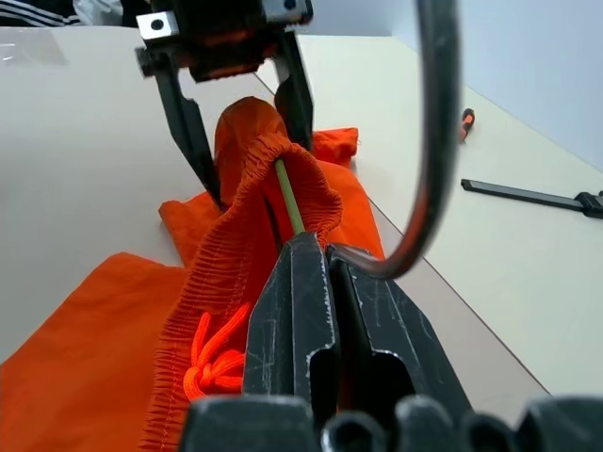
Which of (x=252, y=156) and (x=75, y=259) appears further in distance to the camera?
(x=75, y=259)

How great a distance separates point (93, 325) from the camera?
210mm

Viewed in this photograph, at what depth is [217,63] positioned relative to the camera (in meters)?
0.199

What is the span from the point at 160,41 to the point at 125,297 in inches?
5.69

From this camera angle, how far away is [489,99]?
60.7 cm

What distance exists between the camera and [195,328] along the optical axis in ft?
0.448

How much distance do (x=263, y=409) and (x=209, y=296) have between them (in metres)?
0.095

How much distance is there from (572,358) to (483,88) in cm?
47.6

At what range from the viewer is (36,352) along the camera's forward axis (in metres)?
0.195

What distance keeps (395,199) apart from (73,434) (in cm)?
31.3

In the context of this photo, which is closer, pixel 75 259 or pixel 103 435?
pixel 103 435

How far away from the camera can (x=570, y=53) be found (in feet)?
1.646

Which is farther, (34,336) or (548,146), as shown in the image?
(548,146)

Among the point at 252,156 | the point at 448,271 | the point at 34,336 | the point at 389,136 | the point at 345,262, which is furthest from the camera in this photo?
the point at 389,136

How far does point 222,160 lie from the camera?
184mm

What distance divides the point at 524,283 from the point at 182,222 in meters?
0.290

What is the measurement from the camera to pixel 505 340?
274 millimetres

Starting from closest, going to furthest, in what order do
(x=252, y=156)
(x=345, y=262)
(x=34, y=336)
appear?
(x=345, y=262), (x=252, y=156), (x=34, y=336)

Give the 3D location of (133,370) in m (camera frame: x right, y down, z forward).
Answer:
(-0.087, 0.077, 0.196)

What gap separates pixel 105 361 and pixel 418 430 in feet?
0.640

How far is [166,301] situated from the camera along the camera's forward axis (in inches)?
8.90

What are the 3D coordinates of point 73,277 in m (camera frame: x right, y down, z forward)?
(-0.146, 0.034, 0.241)

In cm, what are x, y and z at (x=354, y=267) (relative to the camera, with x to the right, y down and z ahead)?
(1.1, 0.8, 7.4)
